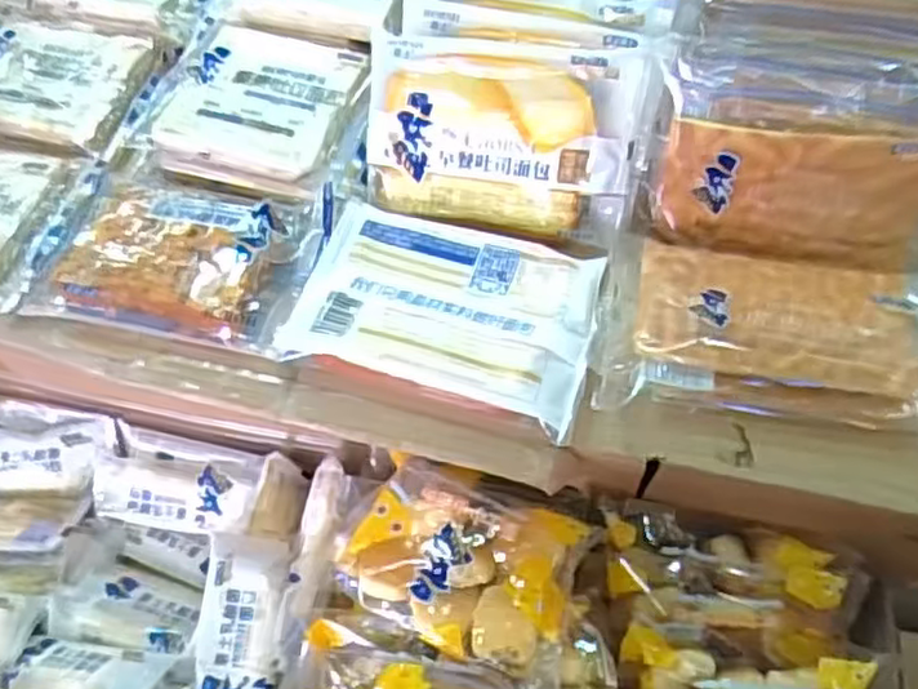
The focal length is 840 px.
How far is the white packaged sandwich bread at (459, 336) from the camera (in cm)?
40.7
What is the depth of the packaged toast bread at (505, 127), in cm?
44.9
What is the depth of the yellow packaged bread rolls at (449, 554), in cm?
43.6
